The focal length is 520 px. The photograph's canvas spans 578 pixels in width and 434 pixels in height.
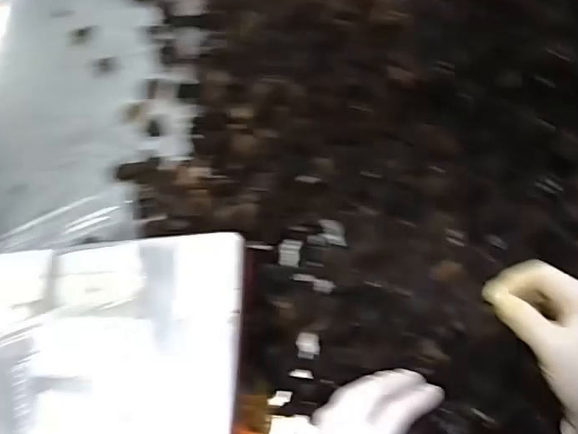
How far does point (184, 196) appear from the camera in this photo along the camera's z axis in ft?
2.089

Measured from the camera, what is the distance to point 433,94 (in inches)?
21.11

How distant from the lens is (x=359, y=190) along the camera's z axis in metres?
0.588

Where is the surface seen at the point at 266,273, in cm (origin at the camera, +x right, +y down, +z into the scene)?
(-2.5, 6.1, 56.6)

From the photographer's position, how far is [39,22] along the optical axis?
92.6 cm

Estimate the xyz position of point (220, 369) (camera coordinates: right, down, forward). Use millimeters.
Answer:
(-54, 127, 416)

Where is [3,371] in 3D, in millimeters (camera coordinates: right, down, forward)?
(-262, 146, 414)

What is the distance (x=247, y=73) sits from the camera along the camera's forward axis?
0.674 meters

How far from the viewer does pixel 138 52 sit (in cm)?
80.2

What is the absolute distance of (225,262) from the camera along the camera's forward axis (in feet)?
1.503

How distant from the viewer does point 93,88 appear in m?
0.776

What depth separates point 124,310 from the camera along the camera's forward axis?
0.447 meters
